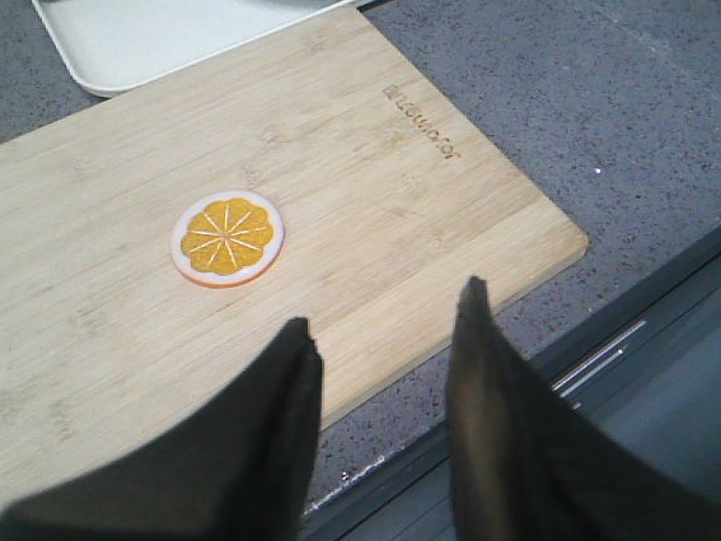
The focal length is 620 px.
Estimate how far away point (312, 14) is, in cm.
43.0
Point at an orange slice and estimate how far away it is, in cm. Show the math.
Position in the image: (229, 237)
Endpoints: (171, 257), (281, 220)
Apparent size = sqrt((281 - 171)**2 + (257 - 220)**2) = 116 px
True size ~ 5.8 cm
Depth = focal length * true size / apparent size = 620 * 5.8 / 116 = 31.0 cm
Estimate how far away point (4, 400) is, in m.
0.277
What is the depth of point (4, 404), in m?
0.276
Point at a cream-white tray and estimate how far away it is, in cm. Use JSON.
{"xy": [160, 14], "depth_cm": 44.7}
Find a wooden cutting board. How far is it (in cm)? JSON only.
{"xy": [398, 200], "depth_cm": 34.2}
